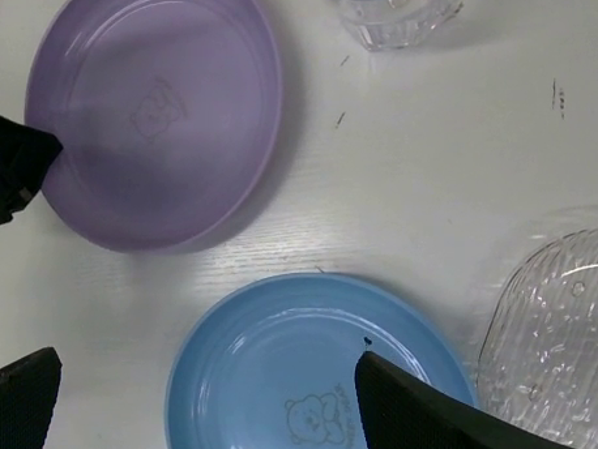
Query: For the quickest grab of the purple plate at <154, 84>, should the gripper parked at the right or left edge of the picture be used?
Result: left
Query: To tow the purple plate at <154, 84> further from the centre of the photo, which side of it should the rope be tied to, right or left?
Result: left
